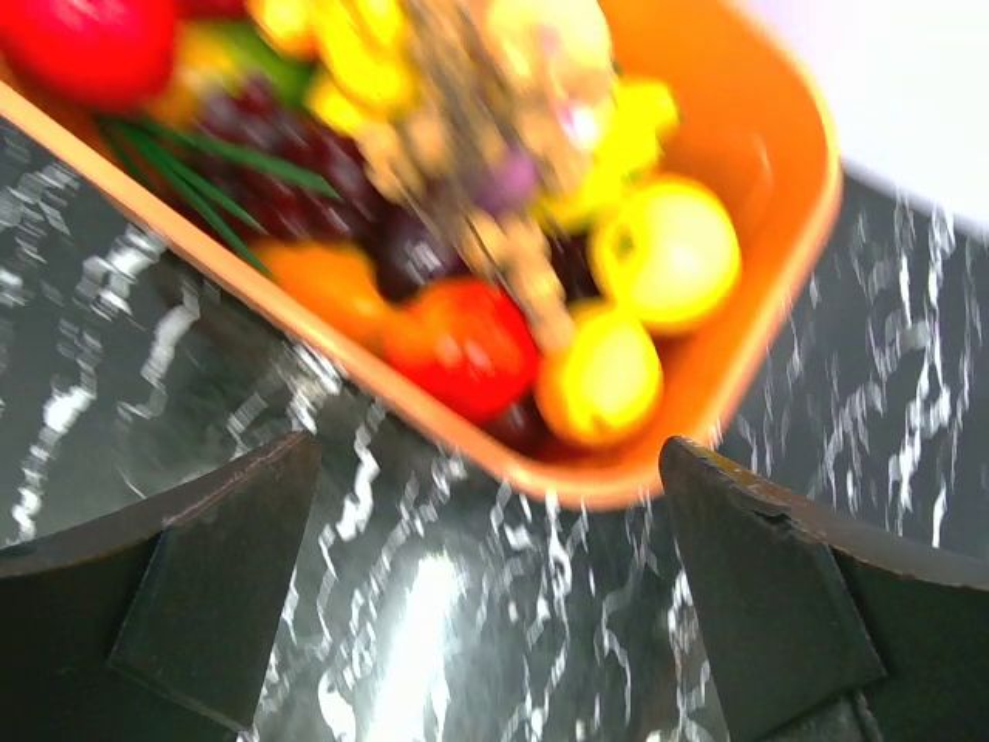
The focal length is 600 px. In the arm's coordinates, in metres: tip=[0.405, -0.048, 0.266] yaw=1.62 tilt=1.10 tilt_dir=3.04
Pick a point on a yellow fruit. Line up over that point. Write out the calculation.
Yellow fruit: at (598, 387)
Going straight down, the gripper lands at: (383, 484)
Gap right in the picture ≈ 0.084 m
Gap up in the picture ≈ 0.043 m
Picture right, in the arm's axes = (cos(yaw), sin(yaw)) = (cos(1.62), sin(1.62)) = (-0.049, 0.999)
Picture up, in the arm's axes = (-sin(yaw), cos(yaw)) = (-0.999, -0.049)
Move = gap right × picture right + gap up × picture up = 0.084 × (-0.049, 0.999) + 0.043 × (-0.999, -0.049) = (-0.047, 0.082) m
Goal = tip + move = (0.405, -0.048) + (-0.047, 0.082) = (0.358, 0.034) m
Length of the move = √((-0.047)² + 0.082²) = 0.095 m
Lined up before the move (within 0.02 m)? 0.095 ≥ 0.02, so no
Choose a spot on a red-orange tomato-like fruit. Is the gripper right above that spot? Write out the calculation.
Red-orange tomato-like fruit: at (101, 54)
Going straight down, the gripper lands at: (383, 484)
Gap right in the picture ≈ -0.142 m
Gap up in the picture ≈ 0.172 m
Picture right, in the arm's axes = (cos(yaw), sin(yaw)) = (cos(1.62), sin(1.62)) = (-0.049, 0.999)
Picture up, in the arm's axes = (-sin(yaw), cos(yaw)) = (-0.999, -0.049)
Move = gap right × picture right + gap up × picture up = -0.142 × (-0.049, 0.999) + 0.172 × (-0.999, -0.049) = (-0.165, -0.150) m
Goal = tip + move = (0.405, -0.048) + (-0.165, -0.150) = (0.240, -0.198) m
Length of the move = √((-0.165)² + (-0.150)²) = 0.223 m
Lined up (within 0.02 m)? 0.223 ≥ 0.02, so no
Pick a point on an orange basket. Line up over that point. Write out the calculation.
Orange basket: at (757, 135)
Going straight down, the gripper lands at: (383, 484)
Gap right in the picture ≈ 0.189 m
Gap up in the picture ≈ 0.196 m
Picture right, in the arm's axes = (cos(yaw), sin(yaw)) = (cos(1.62), sin(1.62)) = (-0.049, 0.999)
Picture up, in the arm's axes = (-sin(yaw), cos(yaw)) = (-0.999, -0.049)
Move = gap right × picture right + gap up × picture up = 0.189 × (-0.049, 0.999) + 0.196 × (-0.999, -0.049) = (-0.205, 0.179) m
Goal = tip + move = (0.405, -0.048) + (-0.205, 0.179) = (0.200, 0.131) m
Length of the move = √((-0.205)² + 0.179²) = 0.272 m
Lined up before the move (within 0.02 m)? 0.272 ≥ 0.02, so no
